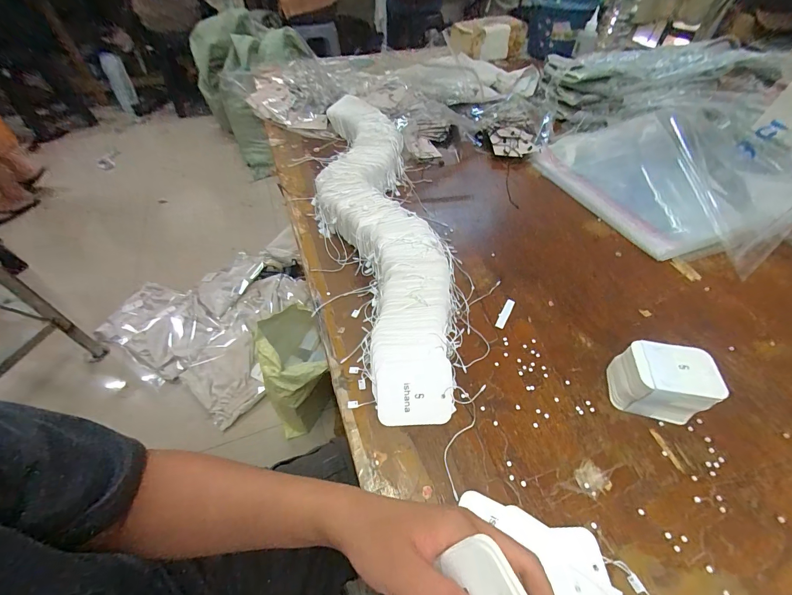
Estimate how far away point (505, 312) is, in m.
0.406
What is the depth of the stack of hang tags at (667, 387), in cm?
32.5
